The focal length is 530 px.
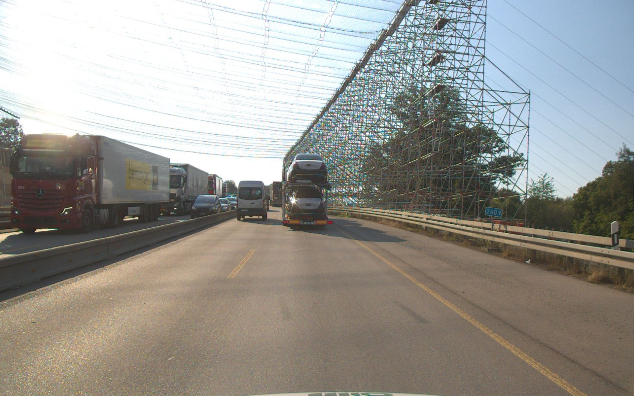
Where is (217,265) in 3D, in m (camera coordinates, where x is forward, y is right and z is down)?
(12.38, -2.43, 1.57)

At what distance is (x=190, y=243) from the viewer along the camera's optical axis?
1830cm

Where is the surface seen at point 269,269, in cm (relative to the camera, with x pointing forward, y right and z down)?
(1202, -119, 160)

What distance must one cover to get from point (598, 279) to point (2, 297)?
11.0 m

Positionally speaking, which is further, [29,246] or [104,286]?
[29,246]

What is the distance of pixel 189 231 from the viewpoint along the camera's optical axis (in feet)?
76.8

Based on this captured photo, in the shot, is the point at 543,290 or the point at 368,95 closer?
the point at 543,290

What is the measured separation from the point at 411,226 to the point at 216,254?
688 inches

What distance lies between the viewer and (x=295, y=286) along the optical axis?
9.56 meters

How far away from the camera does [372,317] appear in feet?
23.6

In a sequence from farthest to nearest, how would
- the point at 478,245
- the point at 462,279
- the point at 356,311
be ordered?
the point at 478,245 > the point at 462,279 > the point at 356,311

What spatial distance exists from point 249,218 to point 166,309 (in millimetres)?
29235

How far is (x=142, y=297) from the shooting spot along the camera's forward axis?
27.5ft

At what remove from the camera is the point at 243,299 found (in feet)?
27.1

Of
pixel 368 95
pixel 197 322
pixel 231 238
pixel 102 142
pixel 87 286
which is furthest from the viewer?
pixel 368 95

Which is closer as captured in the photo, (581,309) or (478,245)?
(581,309)

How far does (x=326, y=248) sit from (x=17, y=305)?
10737 millimetres

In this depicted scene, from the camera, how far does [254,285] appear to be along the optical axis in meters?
9.68

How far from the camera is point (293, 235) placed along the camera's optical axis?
76.7 feet

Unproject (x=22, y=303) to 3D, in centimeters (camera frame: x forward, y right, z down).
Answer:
(771, -434, 150)

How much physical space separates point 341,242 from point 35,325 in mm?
13992

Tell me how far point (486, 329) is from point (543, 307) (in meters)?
1.94

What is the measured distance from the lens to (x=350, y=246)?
1826 centimetres
